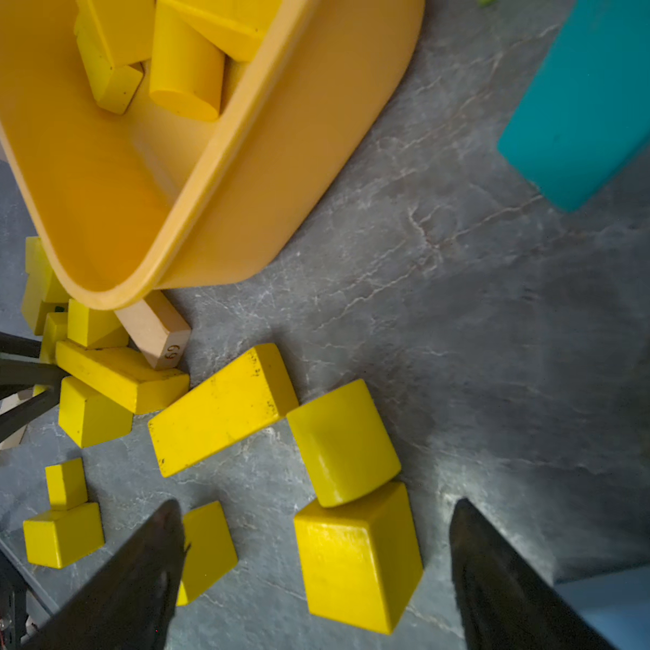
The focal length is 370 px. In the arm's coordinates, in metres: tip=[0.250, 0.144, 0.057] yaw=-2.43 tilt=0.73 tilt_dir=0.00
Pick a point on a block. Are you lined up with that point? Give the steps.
Block: pixel (358, 543)
Spot straight below the gripper: (349, 493)
Error right in the picture ≈ 0.004 m
Error up in the picture ≈ -0.012 m
Picture right, in the arm's axes = (cos(yaw), sin(yaw)) = (cos(-2.43), sin(-2.43)) = (-0.757, -0.653)
Picture up, in the arm's axes = (-sin(yaw), cos(yaw)) = (0.653, -0.757)
Move = error right × picture right + error up × picture up = 0.004 × (-0.757, -0.653) + (-0.012) × (0.653, -0.757) = (-0.011, 0.006) m
Goal = tip + move = (0.250, 0.144) + (-0.011, 0.006) = (0.239, 0.150) m
Length of the move = √((-0.011)² + 0.006²) = 0.013 m
Lined up (within 0.02 m)? 0.013 < 0.02, so yes
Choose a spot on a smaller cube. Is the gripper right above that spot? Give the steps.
Smaller cube: pixel (210, 558)
Spot straight below the gripper: (349, 493)
Error right in the picture ≈ -0.082 m
Error up in the picture ≈ -0.057 m
Picture right, in the arm's axes = (cos(yaw), sin(yaw)) = (cos(-2.43), sin(-2.43)) = (-0.757, -0.653)
Picture up, in the arm's axes = (-sin(yaw), cos(yaw)) = (0.653, -0.757)
Move = error right × picture right + error up × picture up = -0.082 × (-0.757, -0.653) + (-0.057) × (0.653, -0.757) = (0.025, 0.097) m
Goal = tip + move = (0.250, 0.144) + (0.025, 0.097) = (0.275, 0.241) m
Length of the move = √(0.025² + 0.097²) = 0.100 m
Lined up (within 0.02 m)? 0.100 ≥ 0.02, so no
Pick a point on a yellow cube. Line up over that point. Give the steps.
Yellow cube: pixel (340, 434)
Spot straight below the gripper: (349, 493)
Error right in the picture ≈ -0.005 m
Error up in the picture ≈ 0.015 m
Picture right, in the arm's axes = (cos(yaw), sin(yaw)) = (cos(-2.43), sin(-2.43)) = (-0.757, -0.653)
Picture up, in the arm's axes = (-sin(yaw), cos(yaw)) = (0.653, -0.757)
Move = error right × picture right + error up × picture up = -0.005 × (-0.757, -0.653) + 0.015 × (0.653, -0.757) = (0.014, -0.008) m
Goal = tip + move = (0.250, 0.144) + (0.014, -0.008) = (0.264, 0.136) m
Length of the move = √(0.014² + (-0.008)²) = 0.016 m
Lined up to begin with (within 0.02 m)? 0.016 < 0.02, so yes
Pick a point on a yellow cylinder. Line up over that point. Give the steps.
Yellow cylinder: pixel (185, 89)
Spot straight below the gripper: (349, 493)
Error right in the picture ≈ -0.078 m
Error up in the picture ≈ 0.137 m
Picture right, in the arm's axes = (cos(yaw), sin(yaw)) = (cos(-2.43), sin(-2.43)) = (-0.757, -0.653)
Picture up, in the arm's axes = (-sin(yaw), cos(yaw)) = (0.653, -0.757)
Move = error right × picture right + error up × picture up = -0.078 × (-0.757, -0.653) + 0.137 × (0.653, -0.757) = (0.149, -0.053) m
Goal = tip + move = (0.250, 0.144) + (0.149, -0.053) = (0.399, 0.091) m
Length of the move = √(0.149² + (-0.053)²) = 0.158 m
Lined up to begin with (within 0.02 m)? 0.158 ≥ 0.02, so no
